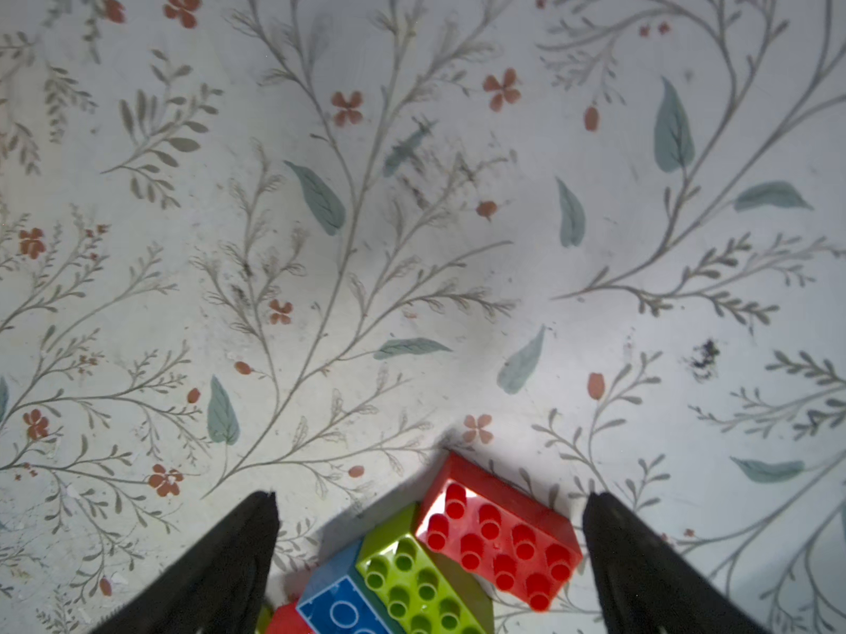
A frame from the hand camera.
Prompt: In which lateral direction, left or right, does the red lego at column 497, row 543 sit relative to the gripper? Use a full sentence.
Response: Compared with the jaws, the red lego at column 497, row 543 is off to the right.

Prompt: Report the distance the red lego at column 497, row 543 lies ahead of the fingertips along the gripper's heading. Use a full sentence.
Response: Measured along the approach axis, the fingertips are short of the red lego at column 497, row 543 by 1.3 inches.

Prompt: by how far is the red lego at column 497, row 543 above or below the gripper axis in the wrist cam image
Use a full sentence.
Response: The vertical component of the red lego at column 497, row 543's offset from the gripper axis, in the wrist image, is 2.5 inches down.

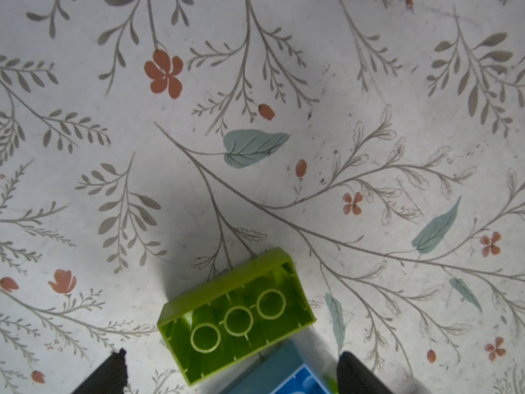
Prompt: Report the distance the green brick at column 237, row 314 lies ahead of the fingertips along the gripper's heading. Use a full sentence.
Response: Measured along the approach axis, the fingertips are short of the green brick at column 237, row 314 by 0.9 inches.

